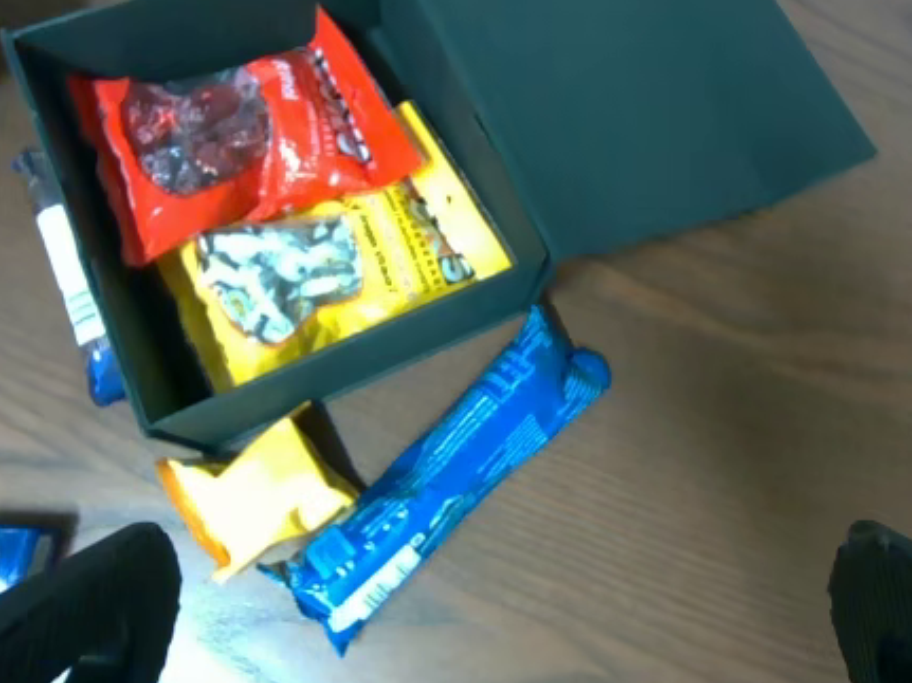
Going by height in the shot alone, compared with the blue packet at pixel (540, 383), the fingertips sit lower.
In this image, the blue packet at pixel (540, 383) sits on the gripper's right.
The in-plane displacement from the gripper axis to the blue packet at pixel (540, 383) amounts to 1.9 cm to the right and 8.4 cm down.
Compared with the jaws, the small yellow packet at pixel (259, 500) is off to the left.
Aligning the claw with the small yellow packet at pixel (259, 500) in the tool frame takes 10.6 cm to the left and 12.5 cm down.
